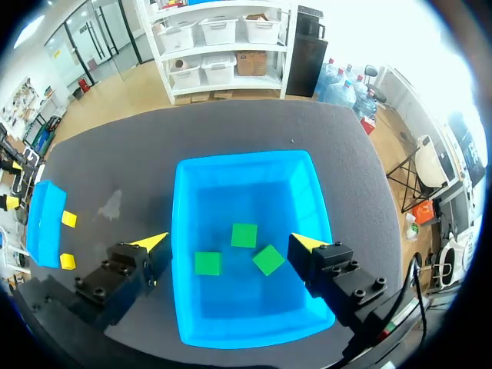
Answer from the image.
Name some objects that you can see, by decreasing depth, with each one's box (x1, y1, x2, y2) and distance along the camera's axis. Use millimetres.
- white metal shelf: [172, 69, 281, 96], 1311 mm
- cardboard box: [237, 51, 267, 76], 1214 mm
- white storage bin: [169, 56, 201, 90], 1201 mm
- white storage bin: [201, 53, 237, 85], 1135 mm
- clear plastic water bottle: [326, 80, 357, 108], 947 mm
- white metal shelf: [161, 35, 288, 62], 933 mm
- blue plastic bin: [171, 151, 335, 349], 242 mm
- green square block: [231, 224, 258, 248], 188 mm
- green square block: [194, 252, 221, 276], 186 mm
- green square block: [253, 244, 285, 276], 173 mm
- yellow block: [291, 233, 329, 252], 86 mm

